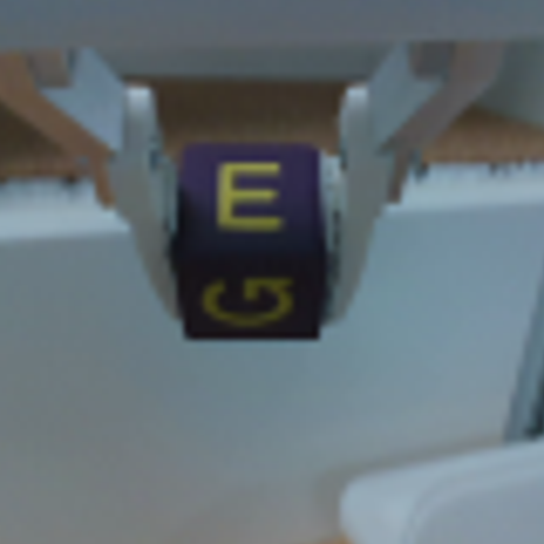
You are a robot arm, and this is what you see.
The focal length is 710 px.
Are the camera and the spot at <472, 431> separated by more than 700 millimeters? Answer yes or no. no
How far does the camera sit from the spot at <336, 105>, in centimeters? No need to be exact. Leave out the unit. 60
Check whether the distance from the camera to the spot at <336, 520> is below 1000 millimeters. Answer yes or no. yes
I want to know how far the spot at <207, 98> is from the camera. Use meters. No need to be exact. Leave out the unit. 0.59
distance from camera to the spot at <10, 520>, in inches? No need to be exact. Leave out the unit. 15
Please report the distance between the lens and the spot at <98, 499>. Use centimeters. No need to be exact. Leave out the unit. 39
